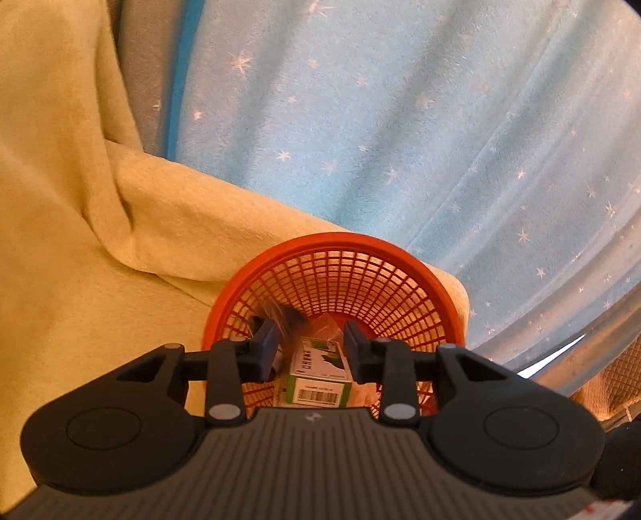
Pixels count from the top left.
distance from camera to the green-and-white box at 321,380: 0.179 metres
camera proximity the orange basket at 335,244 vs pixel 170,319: the orange basket at 335,244
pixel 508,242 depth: 0.389 metres
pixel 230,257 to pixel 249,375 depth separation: 0.155 metres
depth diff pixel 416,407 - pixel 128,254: -0.182 metres
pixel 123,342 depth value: 0.224 metres
